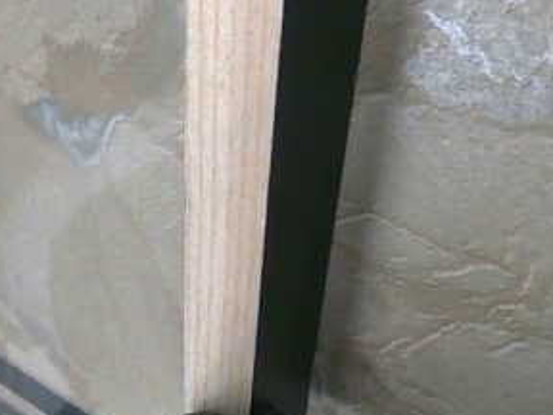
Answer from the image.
What's the camera's distance to the surface at 373,95? (in inches) A rough figure will do. Answer in JSON.
Answer:
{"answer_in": 5}
Quick one: depth of the surface at 398,139? (in inches) A rough figure will do. Answer in JSON.
Answer:
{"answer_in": 5}
Work out how far the surface at 10,235 is from the camera's viewpoint. (in inches) A rough figure will do. Answer in JSON.
Answer:
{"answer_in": 8}
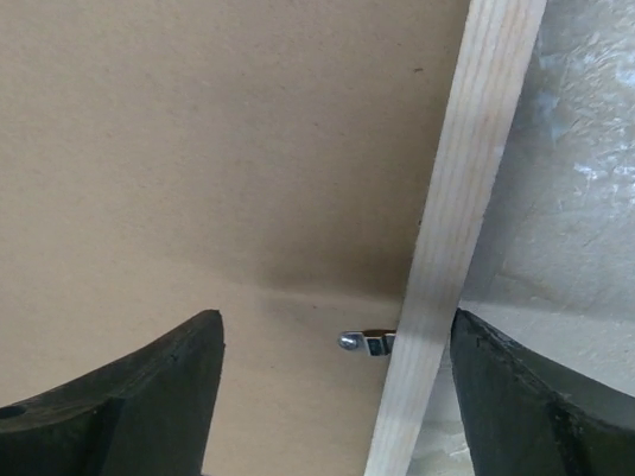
What's the camera's distance to the surface at 198,321? (in inches) A rough figure will do. Answer in JSON.
Answer:
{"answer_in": 5}
Quick one: depth of the surface at 20,80? (in inches) A rough figure will do. Answer in JSON.
Answer:
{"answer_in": 6}
Work out how far the surface at 131,156 is from the camera's viewpoint. (in inches) A rough figure will do. Answer in JSON.
Answer:
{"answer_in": 6}
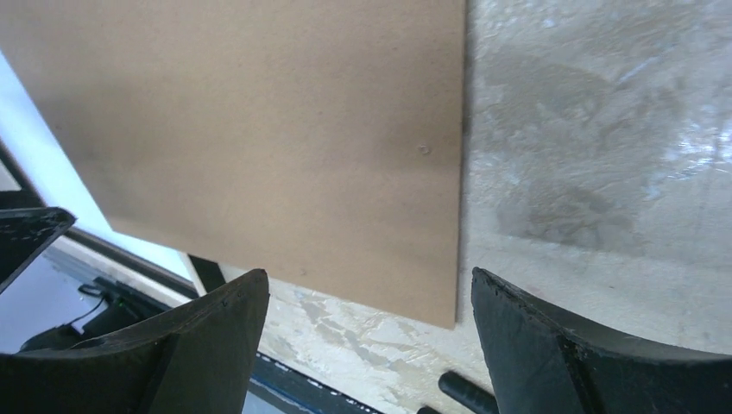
What's the camera's distance to the surface at 309,83? (in inches) A rough figure will do. Answer in JSON.
Answer:
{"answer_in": 7}
Quick one: depth of the surface at 427,182? (in inches) A rough figure will do. Answer in JSON.
Answer:
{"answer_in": 7}
Work out how far the surface at 193,354 is from the camera's viewpoint. (in inches) A rough figure will do. Answer in JSON.
Answer:
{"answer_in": 3}
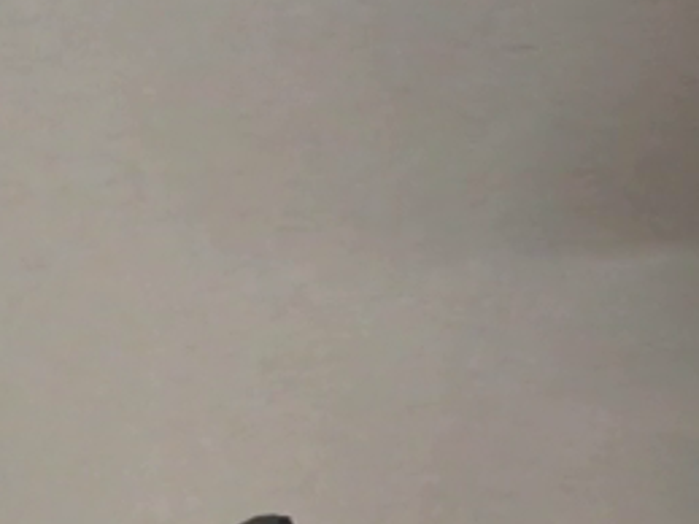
What's the camera's distance to the surface at 90,220? (in inches) A rough figure will do. Answer in JSON.
Answer:
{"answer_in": 9}
Quick one: depth of the surface at 511,122? (in inches) A rough figure will do. Answer in JSON.
Answer:
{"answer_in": 7}
Work out how far the surface at 109,187 is from the camera's viewpoint. (in inches) A rough figure will do. Answer in JSON.
Answer:
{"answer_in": 9}
